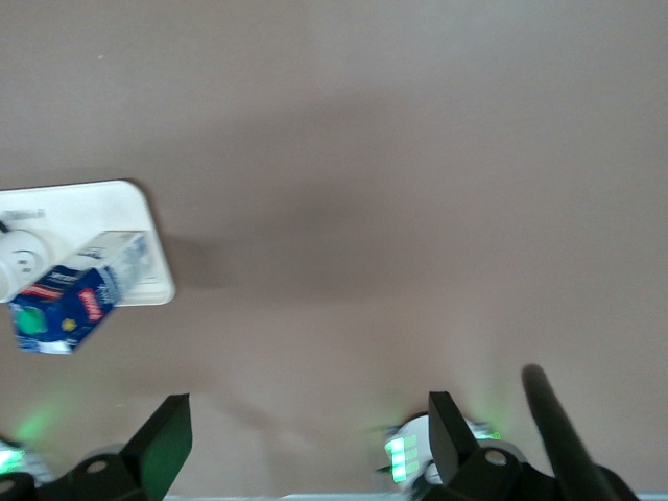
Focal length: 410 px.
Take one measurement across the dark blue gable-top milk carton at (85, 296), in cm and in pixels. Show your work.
Physical size ≈ 9.3 cm
Edges: (60, 264), (103, 320)
Size in pixels = √((103 - 60)² + (320 - 264)²) = 71 px
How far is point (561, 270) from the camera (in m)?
0.593
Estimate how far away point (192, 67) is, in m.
0.528
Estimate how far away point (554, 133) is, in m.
0.510
